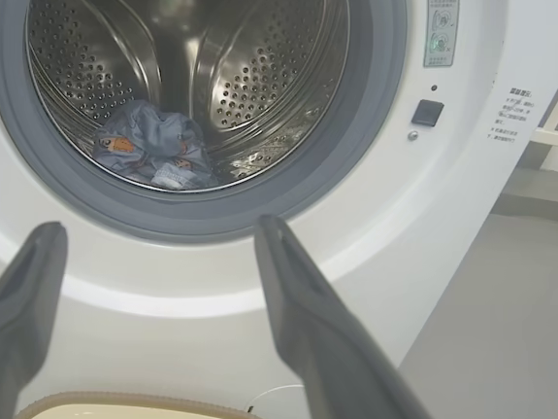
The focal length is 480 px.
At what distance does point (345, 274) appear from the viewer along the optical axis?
1.606ft

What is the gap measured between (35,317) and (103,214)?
359mm

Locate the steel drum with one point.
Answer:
(184, 40)

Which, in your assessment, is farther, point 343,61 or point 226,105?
point 226,105

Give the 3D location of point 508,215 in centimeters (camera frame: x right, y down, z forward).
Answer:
(68.4, 1.5, 159.9)

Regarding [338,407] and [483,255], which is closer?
[338,407]

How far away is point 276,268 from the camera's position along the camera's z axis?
90mm

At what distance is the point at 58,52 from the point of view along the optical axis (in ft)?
2.106

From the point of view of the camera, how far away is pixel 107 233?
16.69 inches

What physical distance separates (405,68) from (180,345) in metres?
0.341

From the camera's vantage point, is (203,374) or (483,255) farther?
(483,255)

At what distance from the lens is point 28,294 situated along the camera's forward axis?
0.073 meters

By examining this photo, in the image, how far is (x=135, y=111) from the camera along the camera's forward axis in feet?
1.788

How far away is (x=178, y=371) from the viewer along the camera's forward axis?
0.513 meters

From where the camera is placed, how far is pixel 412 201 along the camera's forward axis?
1.561 feet

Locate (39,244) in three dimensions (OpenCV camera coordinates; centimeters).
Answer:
(-4.6, 0.7, 8.4)

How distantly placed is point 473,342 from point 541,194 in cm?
80.1

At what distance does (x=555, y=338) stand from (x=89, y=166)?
102.5 cm
